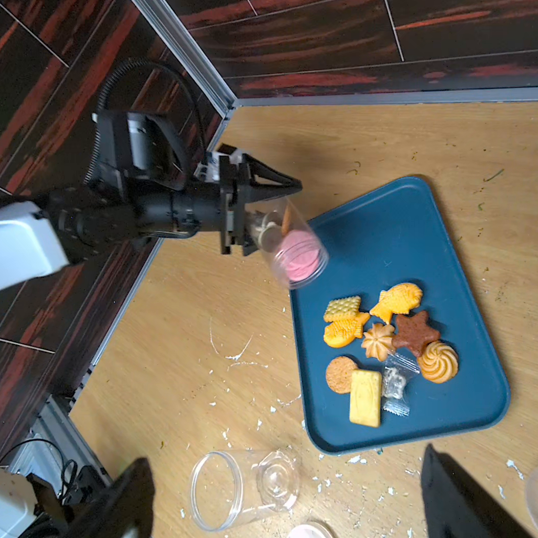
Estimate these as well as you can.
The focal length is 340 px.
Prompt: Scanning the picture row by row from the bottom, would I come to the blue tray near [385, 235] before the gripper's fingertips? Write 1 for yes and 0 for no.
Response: 0

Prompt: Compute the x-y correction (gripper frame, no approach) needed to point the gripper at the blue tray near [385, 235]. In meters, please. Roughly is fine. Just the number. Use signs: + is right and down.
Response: [0.13, 0.07]

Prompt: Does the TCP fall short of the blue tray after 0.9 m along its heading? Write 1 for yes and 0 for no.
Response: 0

